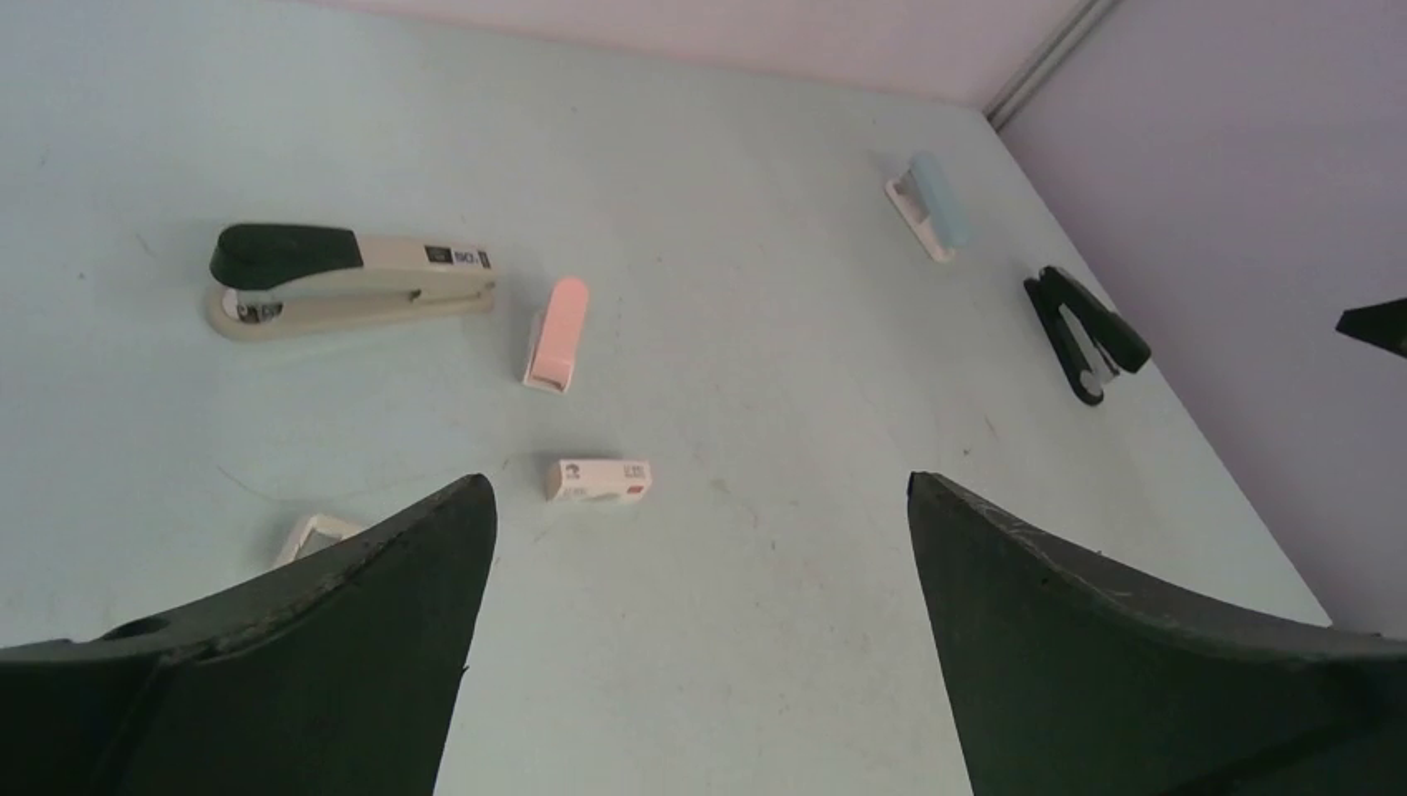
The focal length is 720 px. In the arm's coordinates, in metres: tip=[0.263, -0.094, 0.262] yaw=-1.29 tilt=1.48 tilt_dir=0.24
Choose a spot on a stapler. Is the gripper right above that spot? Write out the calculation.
Stapler: at (309, 281)
Going straight down, the gripper lands at: (493, 706)
Offset right in the image ~ -0.132 m
Offset up in the image ~ 0.188 m
Image right, in the arm's axes = (cos(yaw), sin(yaw)) = (cos(-1.29), sin(-1.29)) = (0.277, -0.961)
Image up, in the arm's axes = (-sin(yaw), cos(yaw)) = (0.961, 0.277)
Move = offset right * image right + offset up * image up = -0.132 * (0.277, -0.961) + 0.188 * (0.961, 0.277) = (0.144, 0.179) m
Target = tip + move = (0.263, -0.094) + (0.144, 0.179) = (0.407, 0.085) m
Distance to move = sqrt(0.144**2 + 0.179**2) = 0.230 m
Lined up (within 0.02 m)? 0.230 >= 0.02, so no
